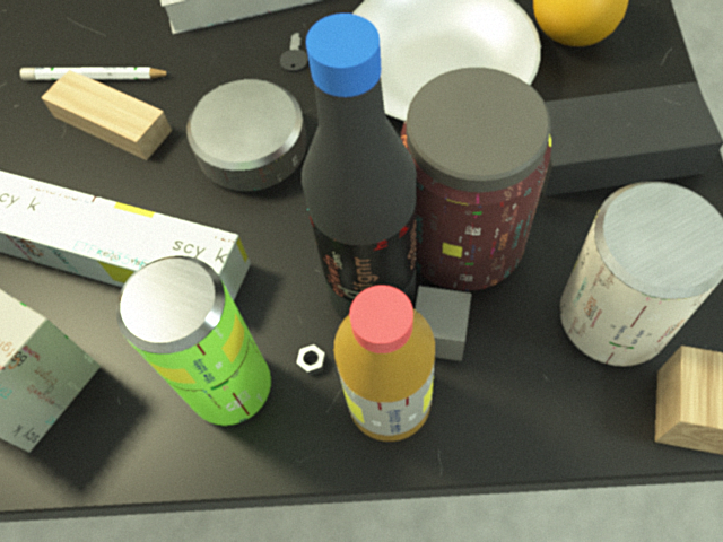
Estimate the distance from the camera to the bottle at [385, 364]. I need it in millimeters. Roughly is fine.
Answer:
347
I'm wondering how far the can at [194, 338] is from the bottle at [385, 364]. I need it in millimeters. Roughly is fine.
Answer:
92
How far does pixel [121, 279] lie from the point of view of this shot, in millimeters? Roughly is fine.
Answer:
491
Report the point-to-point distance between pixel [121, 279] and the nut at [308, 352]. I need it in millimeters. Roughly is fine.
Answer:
139
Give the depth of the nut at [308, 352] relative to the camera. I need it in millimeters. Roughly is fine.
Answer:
468
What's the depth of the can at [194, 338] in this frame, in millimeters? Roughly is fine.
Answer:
339
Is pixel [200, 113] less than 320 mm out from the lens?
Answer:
no
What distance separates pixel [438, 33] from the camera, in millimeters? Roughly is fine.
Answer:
596
